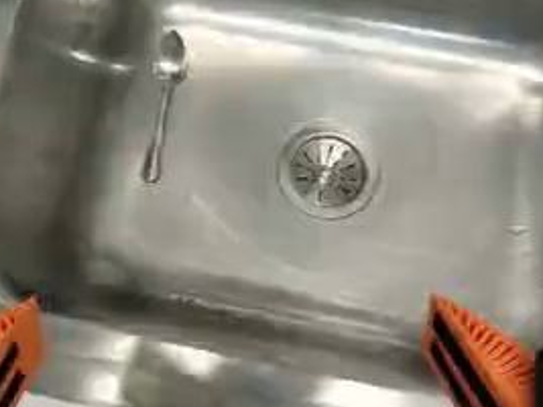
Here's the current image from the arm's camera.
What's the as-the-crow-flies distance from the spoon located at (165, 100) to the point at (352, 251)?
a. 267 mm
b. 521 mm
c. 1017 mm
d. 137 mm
a
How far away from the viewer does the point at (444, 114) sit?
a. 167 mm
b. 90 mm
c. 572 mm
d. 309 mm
c
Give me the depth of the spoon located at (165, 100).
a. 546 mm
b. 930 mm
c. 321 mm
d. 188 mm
a
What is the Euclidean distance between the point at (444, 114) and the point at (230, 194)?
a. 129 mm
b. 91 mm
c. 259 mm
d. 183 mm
c
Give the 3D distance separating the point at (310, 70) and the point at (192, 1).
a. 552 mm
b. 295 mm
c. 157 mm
c
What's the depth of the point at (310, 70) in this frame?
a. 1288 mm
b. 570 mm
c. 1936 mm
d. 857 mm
b
